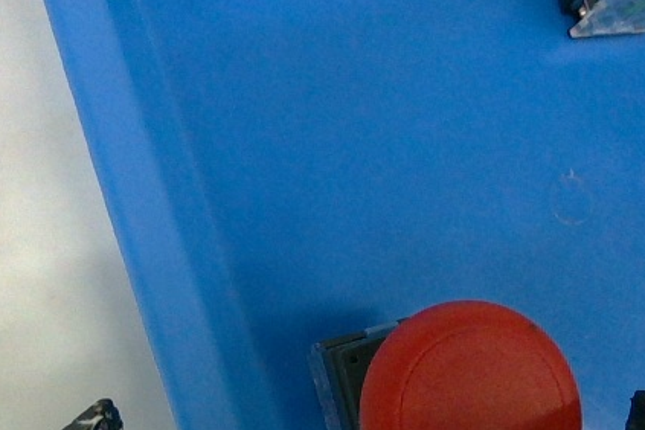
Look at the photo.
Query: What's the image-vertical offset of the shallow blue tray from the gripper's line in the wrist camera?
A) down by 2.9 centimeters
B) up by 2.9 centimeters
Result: B)
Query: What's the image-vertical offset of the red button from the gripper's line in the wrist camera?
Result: up by 0.2 centimeters
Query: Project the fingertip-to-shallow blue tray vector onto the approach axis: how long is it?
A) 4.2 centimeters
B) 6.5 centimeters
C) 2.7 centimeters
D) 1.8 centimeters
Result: B)
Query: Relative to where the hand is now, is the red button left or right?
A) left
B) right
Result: B)
